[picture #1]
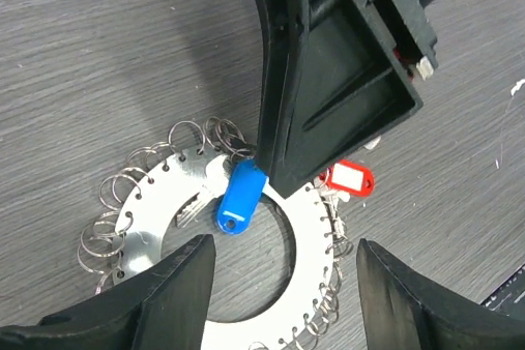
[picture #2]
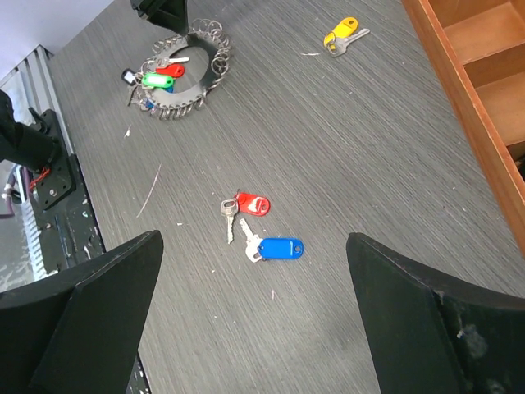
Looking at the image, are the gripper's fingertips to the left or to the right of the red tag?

Right.

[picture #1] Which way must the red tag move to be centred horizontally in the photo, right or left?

Left.

